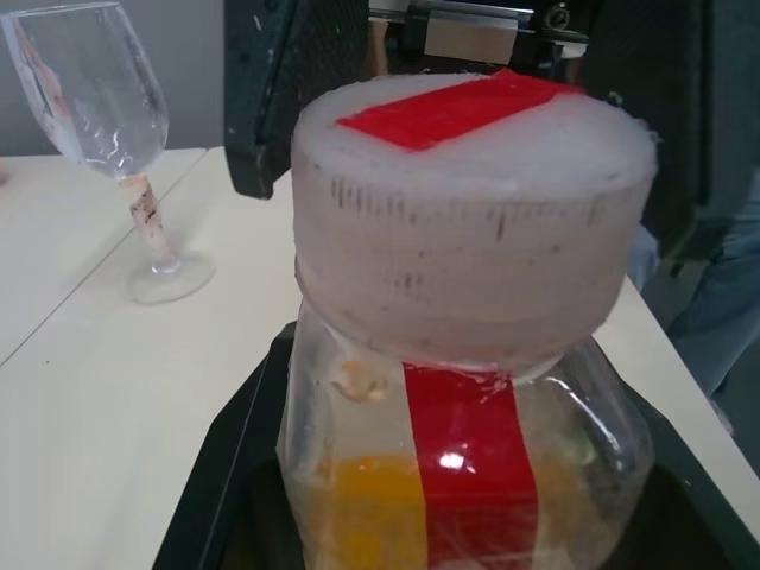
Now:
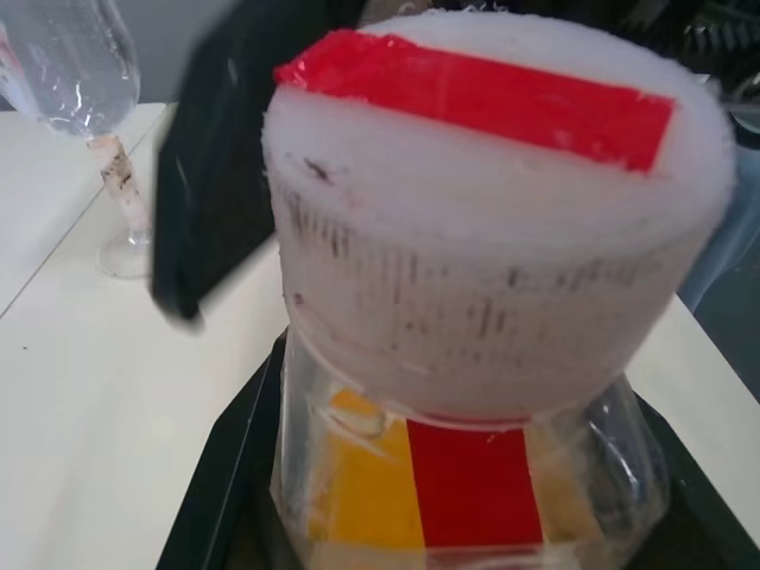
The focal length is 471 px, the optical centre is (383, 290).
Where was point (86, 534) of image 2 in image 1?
[77, 533]
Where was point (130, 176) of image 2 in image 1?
[154, 212]
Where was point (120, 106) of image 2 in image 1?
[149, 150]
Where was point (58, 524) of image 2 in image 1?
[55, 522]
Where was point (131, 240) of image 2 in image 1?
[153, 269]
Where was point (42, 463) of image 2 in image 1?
[49, 466]
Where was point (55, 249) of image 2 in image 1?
[88, 276]
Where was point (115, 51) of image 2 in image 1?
[147, 104]
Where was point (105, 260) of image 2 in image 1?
[129, 287]
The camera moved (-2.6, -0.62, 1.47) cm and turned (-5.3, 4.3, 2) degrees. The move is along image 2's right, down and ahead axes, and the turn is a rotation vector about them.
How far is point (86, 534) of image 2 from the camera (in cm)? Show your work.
Same point in image 1: (77, 533)
Lens distortion: small
Without the rotation = (77, 533) rotated by (5.3, -4.3, -2) degrees = (48, 502)
Parallax in x = 48 - 86 = -38 px
Pixels from centre = 48 - 383 = -335 px
Depth = (focal length * move right - pixels from centre * move ahead) / parallax = (471 * (-2.6) - (-335) * 1.47) / (-38) = (-1224.6 - (-492.45)) / (-38) = -732.15 / (-38) = 19.3 cm
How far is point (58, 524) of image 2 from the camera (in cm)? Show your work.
Same point in image 1: (55, 522)
Lens distortion: small
Without the rotation = (55, 522) rotated by (5.3, -4.3, -2) degrees = (23, 493)
Parallax in x = 23 - 58 = -35 px
Pixels from centre = 23 - 383 = -360 px
Depth = (focal length * move right - pixels from centre * move ahead) / parallax = (471 * (-2.6) - (-360) * 1.47) / (-35) = (-1224.6 - (-529.2)) / (-35) = -695.4 / (-35) = 19.9 cm
